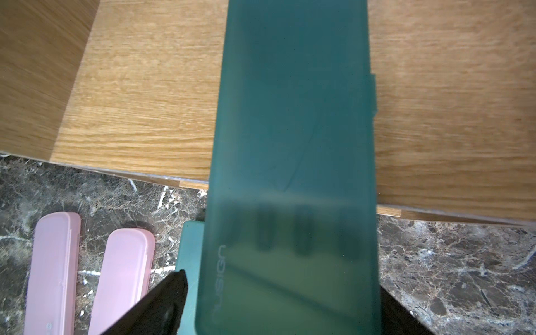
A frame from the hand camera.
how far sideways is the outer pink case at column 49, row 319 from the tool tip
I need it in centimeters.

left: 35.0cm

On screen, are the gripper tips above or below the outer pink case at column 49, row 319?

above

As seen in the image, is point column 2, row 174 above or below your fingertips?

above

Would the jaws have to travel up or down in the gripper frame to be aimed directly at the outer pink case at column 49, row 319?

down

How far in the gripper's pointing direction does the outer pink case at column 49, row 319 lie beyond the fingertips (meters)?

0.105m

